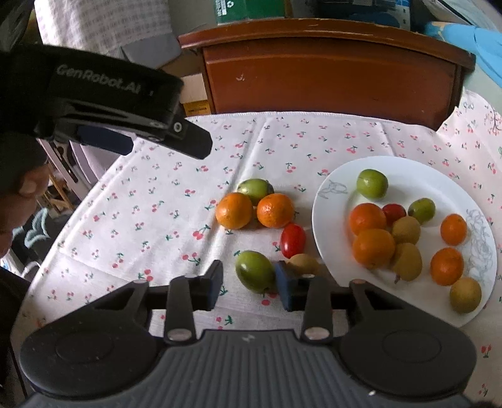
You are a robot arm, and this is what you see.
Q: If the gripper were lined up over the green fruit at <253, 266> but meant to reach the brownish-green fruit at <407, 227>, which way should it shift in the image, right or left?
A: Right.
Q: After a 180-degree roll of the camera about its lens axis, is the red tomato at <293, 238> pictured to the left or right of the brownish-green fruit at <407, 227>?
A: Right.
